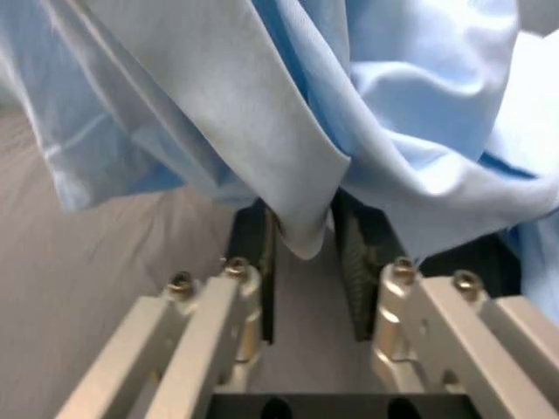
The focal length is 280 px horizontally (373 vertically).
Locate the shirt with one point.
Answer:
(297, 205)

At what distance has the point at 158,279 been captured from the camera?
0.328 metres
